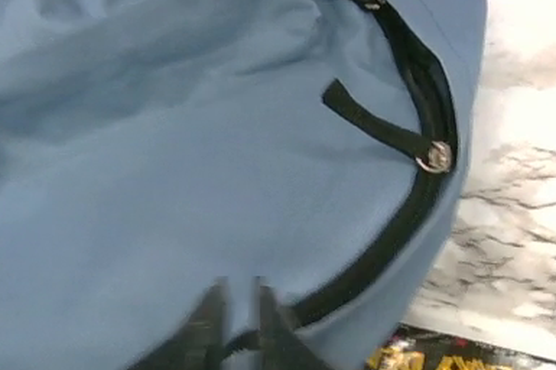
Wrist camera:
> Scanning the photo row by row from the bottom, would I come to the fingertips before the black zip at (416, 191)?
yes
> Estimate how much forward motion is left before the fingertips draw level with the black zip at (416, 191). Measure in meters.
0.084 meters
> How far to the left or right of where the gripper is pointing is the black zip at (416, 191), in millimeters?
71 millimeters right
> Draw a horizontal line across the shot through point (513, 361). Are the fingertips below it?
no
